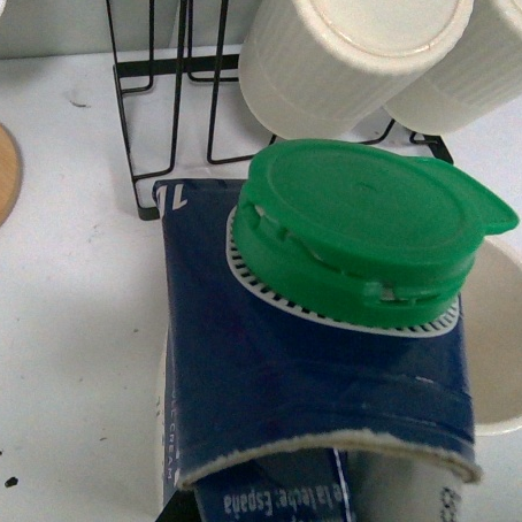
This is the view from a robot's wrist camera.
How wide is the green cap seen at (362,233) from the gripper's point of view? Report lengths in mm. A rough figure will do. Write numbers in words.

Forty-eight millimetres.

